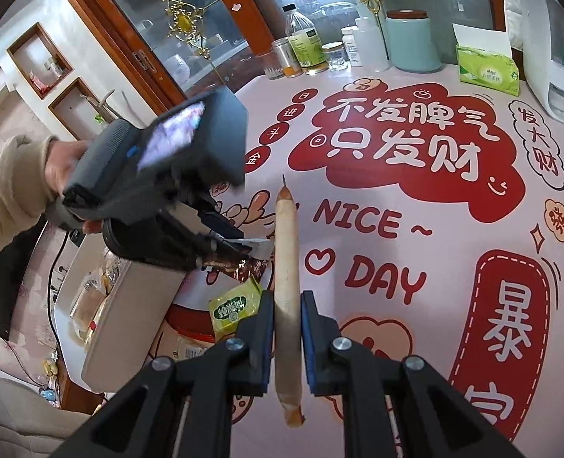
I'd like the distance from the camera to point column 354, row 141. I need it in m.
I'd estimate 0.302 metres.

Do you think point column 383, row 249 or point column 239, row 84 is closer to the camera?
Should be point column 383, row 249.

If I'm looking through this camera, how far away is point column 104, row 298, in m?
Looks like 0.284 metres.

